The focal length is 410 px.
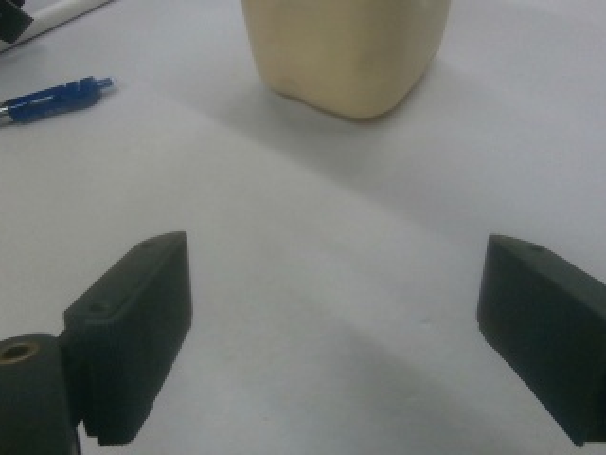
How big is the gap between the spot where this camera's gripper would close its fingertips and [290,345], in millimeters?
53

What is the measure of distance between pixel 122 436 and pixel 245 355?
0.08 m

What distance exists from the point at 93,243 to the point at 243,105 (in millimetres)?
106

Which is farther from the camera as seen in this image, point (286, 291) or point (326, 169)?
point (326, 169)

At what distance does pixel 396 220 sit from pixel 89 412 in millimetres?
138

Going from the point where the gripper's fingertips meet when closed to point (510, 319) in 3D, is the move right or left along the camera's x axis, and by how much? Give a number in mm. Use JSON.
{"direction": "right", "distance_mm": 37}

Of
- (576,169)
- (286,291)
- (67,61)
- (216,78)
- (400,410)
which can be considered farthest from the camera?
(67,61)

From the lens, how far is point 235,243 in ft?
0.58

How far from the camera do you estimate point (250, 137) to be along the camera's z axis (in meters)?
0.21

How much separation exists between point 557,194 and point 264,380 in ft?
0.48

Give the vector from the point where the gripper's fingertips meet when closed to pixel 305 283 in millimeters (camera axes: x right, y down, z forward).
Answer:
(-6, 16, 51)

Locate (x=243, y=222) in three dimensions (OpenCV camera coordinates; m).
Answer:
(-0.026, -0.002, 0.182)

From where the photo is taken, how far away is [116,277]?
75 millimetres

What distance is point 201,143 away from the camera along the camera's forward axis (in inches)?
8.34

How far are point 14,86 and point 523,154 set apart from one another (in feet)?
0.96

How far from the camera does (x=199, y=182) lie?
0.20 m

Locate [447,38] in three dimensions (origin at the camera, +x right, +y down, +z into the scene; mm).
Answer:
(87, -113, 248)

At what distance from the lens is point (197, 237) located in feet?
0.59

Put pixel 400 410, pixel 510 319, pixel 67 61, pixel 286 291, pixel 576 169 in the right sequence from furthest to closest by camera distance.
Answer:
pixel 67 61
pixel 576 169
pixel 286 291
pixel 400 410
pixel 510 319

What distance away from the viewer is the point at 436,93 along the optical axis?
0.723 feet

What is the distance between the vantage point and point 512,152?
194mm

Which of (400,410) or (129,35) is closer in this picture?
(400,410)

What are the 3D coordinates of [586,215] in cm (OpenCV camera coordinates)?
(11.8, -0.5, 17.2)

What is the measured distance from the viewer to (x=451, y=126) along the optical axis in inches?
8.13

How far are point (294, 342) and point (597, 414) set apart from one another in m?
0.10

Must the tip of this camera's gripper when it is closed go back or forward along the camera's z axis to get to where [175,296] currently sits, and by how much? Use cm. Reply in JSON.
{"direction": "back", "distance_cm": 2.7}

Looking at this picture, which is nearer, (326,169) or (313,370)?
(313,370)
